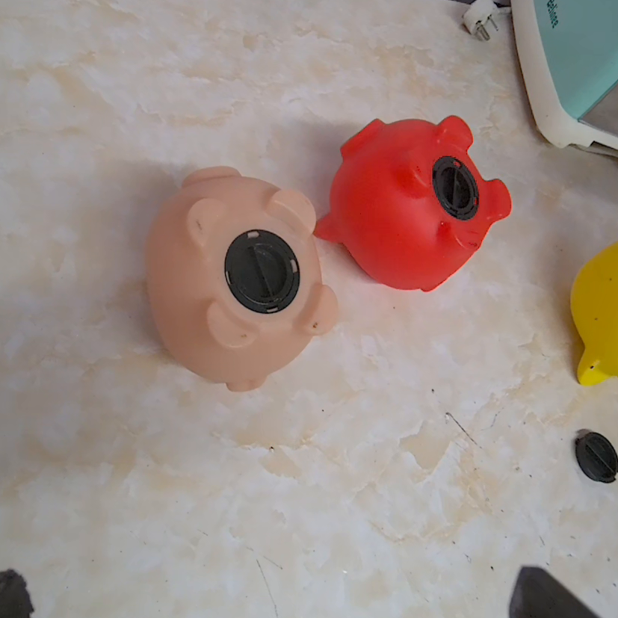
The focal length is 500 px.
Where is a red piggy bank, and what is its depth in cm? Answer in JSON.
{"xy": [415, 209], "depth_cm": 32.6}
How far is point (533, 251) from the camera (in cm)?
48.1
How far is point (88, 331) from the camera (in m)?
0.323
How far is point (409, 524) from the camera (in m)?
0.340
